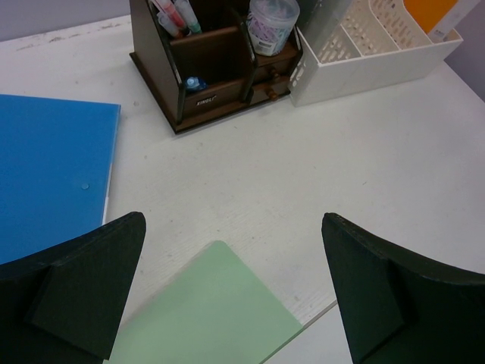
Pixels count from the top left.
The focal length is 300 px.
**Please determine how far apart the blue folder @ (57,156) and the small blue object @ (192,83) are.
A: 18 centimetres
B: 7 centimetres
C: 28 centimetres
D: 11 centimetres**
A

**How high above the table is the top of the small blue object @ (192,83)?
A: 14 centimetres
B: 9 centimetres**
B

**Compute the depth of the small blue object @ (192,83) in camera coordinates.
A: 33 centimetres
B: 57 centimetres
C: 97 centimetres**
A

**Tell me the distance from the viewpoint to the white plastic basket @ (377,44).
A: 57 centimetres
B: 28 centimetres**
A

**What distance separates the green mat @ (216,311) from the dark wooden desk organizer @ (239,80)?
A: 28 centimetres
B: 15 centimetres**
A

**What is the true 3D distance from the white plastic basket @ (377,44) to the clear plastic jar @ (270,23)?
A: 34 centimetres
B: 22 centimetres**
A

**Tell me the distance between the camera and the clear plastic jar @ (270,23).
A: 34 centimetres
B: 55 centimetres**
A

